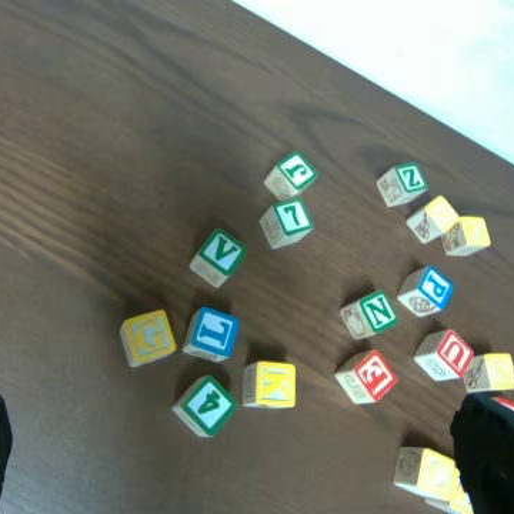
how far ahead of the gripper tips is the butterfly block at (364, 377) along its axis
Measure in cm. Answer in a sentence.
For the fingertips to be even with the butterfly block at (364, 377), the arm must advance 20.9 cm.
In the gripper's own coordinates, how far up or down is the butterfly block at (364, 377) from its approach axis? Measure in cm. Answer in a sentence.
The up/down offset of the butterfly block at (364, 377) from the tool axis, in the gripper frame, is 16.8 cm down.
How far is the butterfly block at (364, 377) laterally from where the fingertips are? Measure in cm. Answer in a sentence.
The side offset from the fingertips to the butterfly block at (364, 377) works out to 10.6 cm to the right.
